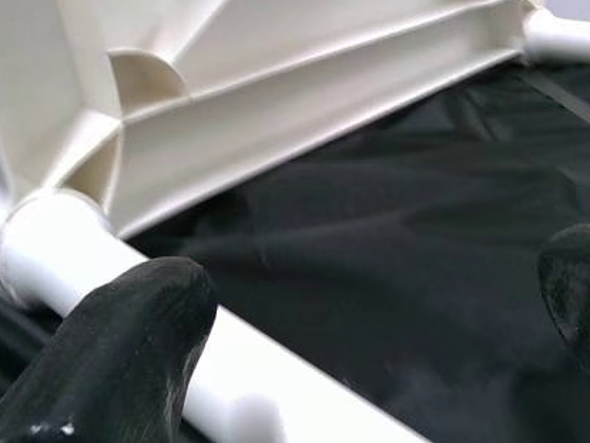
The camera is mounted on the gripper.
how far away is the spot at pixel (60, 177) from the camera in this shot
0.241 meters
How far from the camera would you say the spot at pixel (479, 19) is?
0.459 meters
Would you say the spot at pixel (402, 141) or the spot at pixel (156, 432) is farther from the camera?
The spot at pixel (402, 141)
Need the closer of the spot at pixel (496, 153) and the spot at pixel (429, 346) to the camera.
The spot at pixel (429, 346)
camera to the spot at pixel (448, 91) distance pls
0.461 meters
